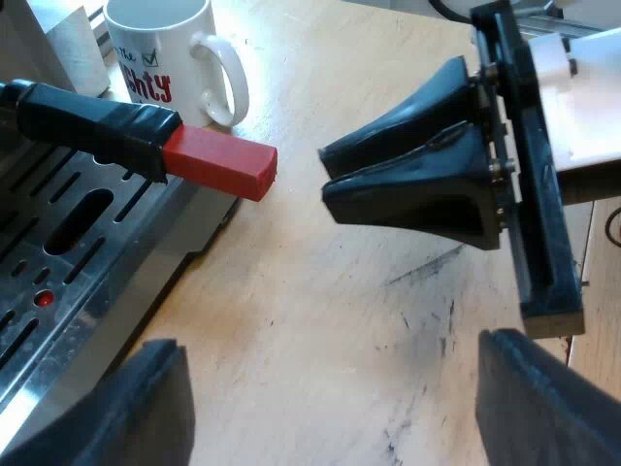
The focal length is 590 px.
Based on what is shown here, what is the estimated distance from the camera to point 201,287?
0.39 m

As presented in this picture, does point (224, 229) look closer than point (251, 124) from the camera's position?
Yes

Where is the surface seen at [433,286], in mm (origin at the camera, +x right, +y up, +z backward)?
(76, -26, -391)

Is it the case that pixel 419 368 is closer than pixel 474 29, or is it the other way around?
pixel 474 29

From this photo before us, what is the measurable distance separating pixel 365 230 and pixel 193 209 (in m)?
0.12

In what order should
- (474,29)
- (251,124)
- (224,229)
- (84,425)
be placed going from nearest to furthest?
(84,425), (474,29), (224,229), (251,124)

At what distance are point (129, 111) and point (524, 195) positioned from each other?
0.17 m

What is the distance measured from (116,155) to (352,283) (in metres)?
0.19

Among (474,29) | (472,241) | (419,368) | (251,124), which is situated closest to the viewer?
(472,241)

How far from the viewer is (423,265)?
1.321 ft

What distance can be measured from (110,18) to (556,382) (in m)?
0.44

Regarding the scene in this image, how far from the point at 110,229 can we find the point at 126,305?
4.9cm

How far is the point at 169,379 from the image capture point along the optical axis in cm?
10.5

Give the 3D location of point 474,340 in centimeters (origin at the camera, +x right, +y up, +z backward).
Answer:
(9.7, -5.7, -36.4)

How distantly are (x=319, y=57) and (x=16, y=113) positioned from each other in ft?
1.16

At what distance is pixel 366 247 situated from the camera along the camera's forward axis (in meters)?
0.41

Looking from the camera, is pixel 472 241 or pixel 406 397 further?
pixel 406 397

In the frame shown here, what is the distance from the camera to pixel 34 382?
11.51 inches

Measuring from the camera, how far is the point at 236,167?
24.5 centimetres

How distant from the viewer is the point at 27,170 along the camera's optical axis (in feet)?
1.27

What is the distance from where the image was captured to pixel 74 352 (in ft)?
1.00

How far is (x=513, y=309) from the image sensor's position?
0.38m

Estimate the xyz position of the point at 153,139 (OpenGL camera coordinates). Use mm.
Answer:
(-69, 46, -248)
